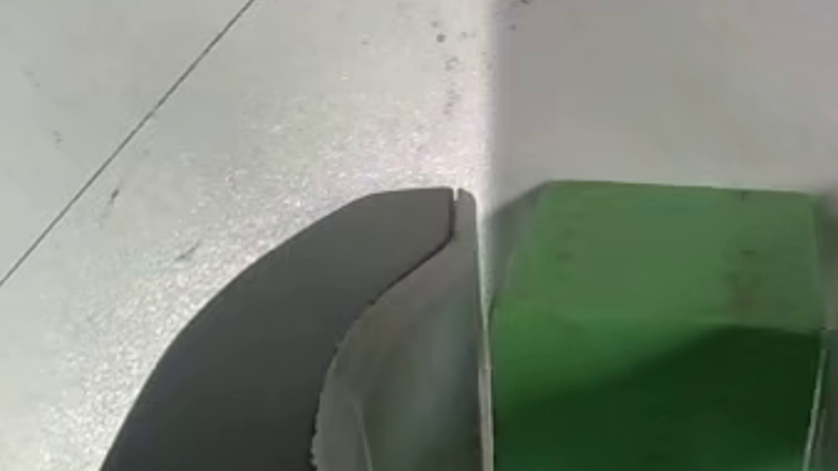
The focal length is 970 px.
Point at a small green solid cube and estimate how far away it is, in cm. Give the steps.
Location: (658, 321)
Edges: (491, 370), (816, 386)
Size in pixels = √((816 - 491)² + (386 - 370)²) = 325 px
Physical size ≈ 3.6 cm
Depth = focal length · physical size / size in pixels = 970 · 3.6 / 325 = 10.7 cm
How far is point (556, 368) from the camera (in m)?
0.111
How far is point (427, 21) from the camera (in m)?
0.142
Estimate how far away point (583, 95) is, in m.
0.141
